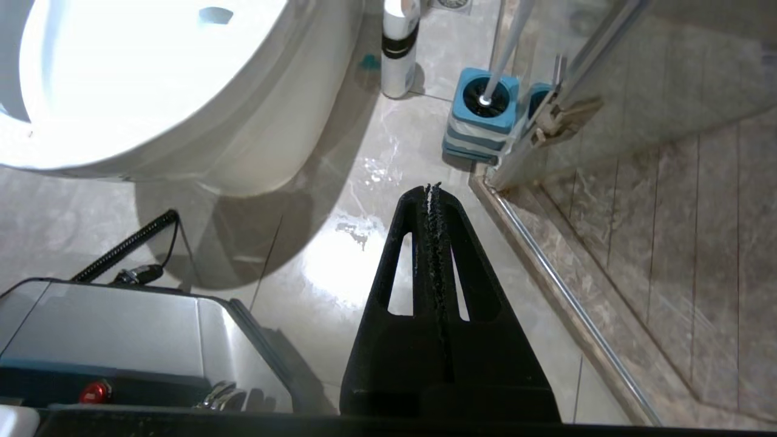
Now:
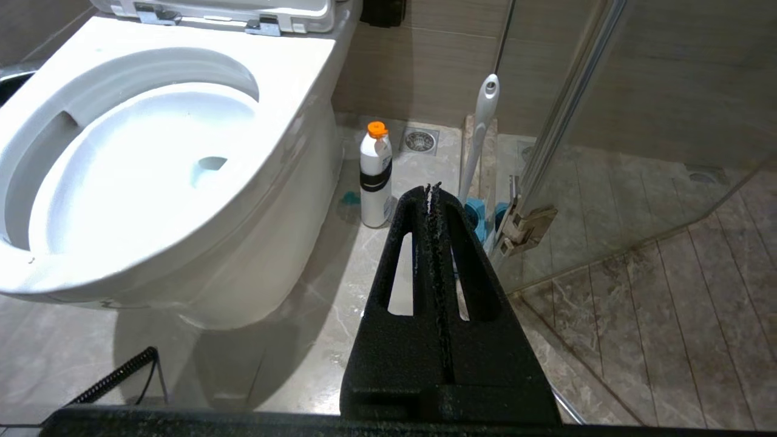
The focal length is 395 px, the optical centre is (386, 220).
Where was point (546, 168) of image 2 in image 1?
[605, 55]
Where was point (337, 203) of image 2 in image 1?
[355, 66]
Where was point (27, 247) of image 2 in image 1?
[25, 117]
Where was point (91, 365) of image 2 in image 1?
[118, 222]
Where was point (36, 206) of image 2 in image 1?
[23, 61]
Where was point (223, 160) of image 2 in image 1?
[229, 14]
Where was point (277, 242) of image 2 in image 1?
[290, 112]
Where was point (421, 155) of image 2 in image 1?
[453, 14]
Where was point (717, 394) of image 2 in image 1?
[712, 291]
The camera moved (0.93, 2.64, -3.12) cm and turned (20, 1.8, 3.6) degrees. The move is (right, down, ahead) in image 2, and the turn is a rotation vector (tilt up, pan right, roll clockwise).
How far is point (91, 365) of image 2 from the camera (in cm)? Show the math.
Same point in image 1: (118, 222)
Lens distortion: small
Without the rotation = (118, 222) rotated by (-20, -1.8, -3.6) degrees = (83, 387)
Parallax in y = 387 - 365 = 22 px
Pixels from centre = 387 - 220 = 167 px
Depth = (focal length · move down - pixels from centre · move ahead) / parallax = (395 · 2.64 - 167 · (-3.12)) / 22 = (1042.8 - (-521.04)) / 22 = 1563.84 / 22 = 71.1 cm
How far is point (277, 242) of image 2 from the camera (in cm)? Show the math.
Same point in image 1: (290, 112)
Lens distortion: small
Without the rotation = (290, 112) rotated by (-20, -1.8, -3.6) degrees = (278, 259)
Parallax in y = 259 - 242 = 17 px
Pixels from centre = 259 - 220 = 39 px
Depth = (focal length · move down - pixels from centre · move ahead) / parallax = (395 · 2.64 - 39 · (-3.12)) / 17 = (1042.8 - (-121.68)) / 17 = 1164.48 / 17 = 68.5 cm
